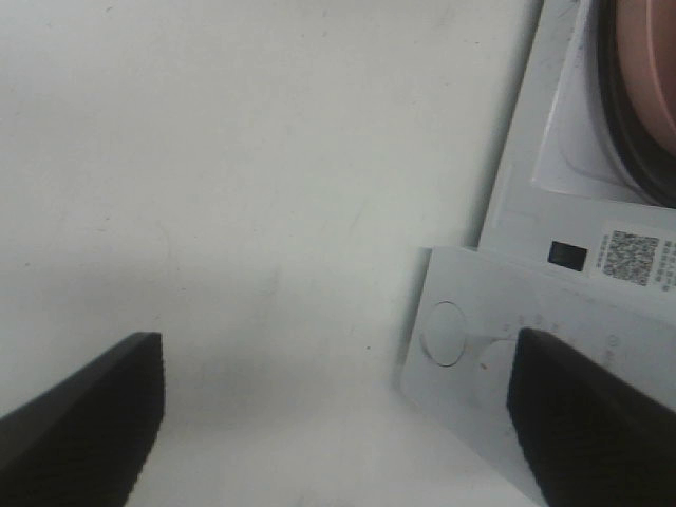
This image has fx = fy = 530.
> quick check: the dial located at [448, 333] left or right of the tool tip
Right.
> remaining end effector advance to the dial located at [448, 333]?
0.155 m.
